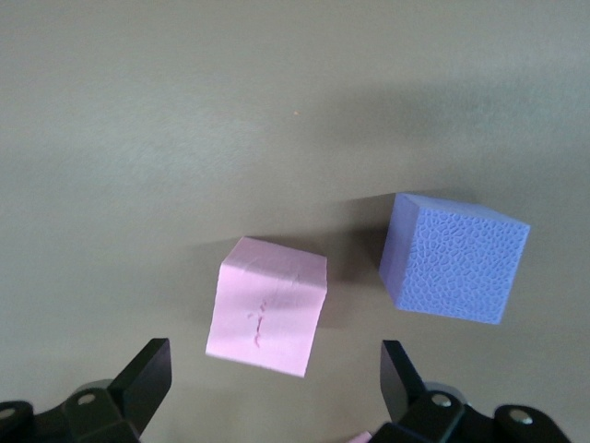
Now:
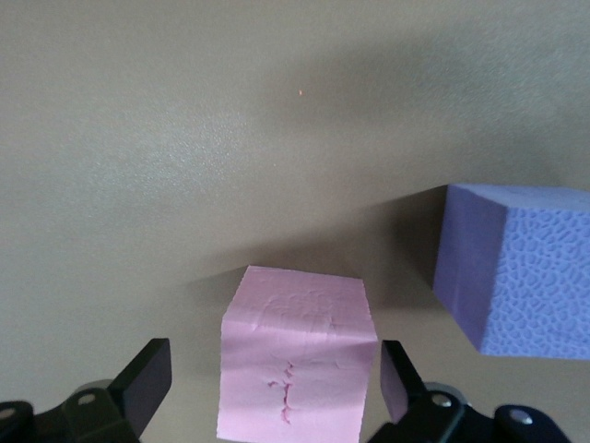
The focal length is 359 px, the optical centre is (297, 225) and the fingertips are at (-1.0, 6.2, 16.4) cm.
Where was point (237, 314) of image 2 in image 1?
[232, 262]
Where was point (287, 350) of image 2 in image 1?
[264, 291]
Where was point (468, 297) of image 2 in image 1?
[395, 271]
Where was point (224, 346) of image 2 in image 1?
[219, 283]
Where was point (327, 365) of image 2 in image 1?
[290, 306]
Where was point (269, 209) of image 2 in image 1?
[263, 196]
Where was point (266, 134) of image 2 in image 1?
[267, 140]
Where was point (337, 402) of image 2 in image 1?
[295, 334]
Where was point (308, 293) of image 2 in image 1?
[284, 259]
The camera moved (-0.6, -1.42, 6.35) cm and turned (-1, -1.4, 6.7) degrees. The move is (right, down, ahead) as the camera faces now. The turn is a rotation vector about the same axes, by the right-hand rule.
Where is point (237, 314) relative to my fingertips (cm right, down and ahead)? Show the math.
Same point in image 1: (232, 262)
Lens distortion: small
With the camera's turn undone = (232, 262) rotated by (1, 1.4, -6.7) degrees = (245, 262)
Shift in y = 262 − 314 = -52 px
Pixels from centre = 262 − 225 = 37 px
Depth = (focal length × move down − pixels from centre × move ahead) / shift = (359 × (-1.42) − 37 × 6.35) / (-52) = (-509.78 − 234.95) / (-52) = -744.73 / (-52) = 14.3 cm
Right of the camera = (x − centre x) × depth / focal length = (237 − 297) × 14.3 / 359 = -2.4 cm
Down from the camera = (y − centre y) × depth / focal length = (314 − 225) × 14.3 / 359 = 3.5 cm
From the fingertips = (right, down, depth) − fingertips = (-2.4, 3.5, 14.3) − (-1.0, 6.2, 16.4) = (-1.4, -2.7, -2.1) cm
Between the fingers? no
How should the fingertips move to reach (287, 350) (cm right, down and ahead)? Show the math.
Same point in image 1: (264, 291)
Lens distortion: small
With the camera's turn undone = (264, 291) rotated by (1, 1.4, -6.7) degrees = (280, 287)
Shift in y = 287 − 350 = -63 px
Pixels from centre = 287 − 225 = 62 px
Depth = (focal length × move down − pixels from centre × move ahead) / shift = (359 × (-1.42) − 62 × 6.35) / (-63) = (-509.78 − 393.7) / (-63) = -903.48 / (-63) = 14.3 cm
Right of the camera = (x − centre x) × depth / focal length = (287 − 297) × 14.3 / 359 = -0.4 cm
Down from the camera = (y − centre y) × depth / focal length = (350 − 225) × 14.3 / 359 = 5.0 cm
From the fingertips = (right, down, depth) − fingertips = (-0.4, 5.0, 14.3) − (-1.0, 6.2, 16.4) = (0.6, -1.2, -2.1) cm
Between the fingers? maybe
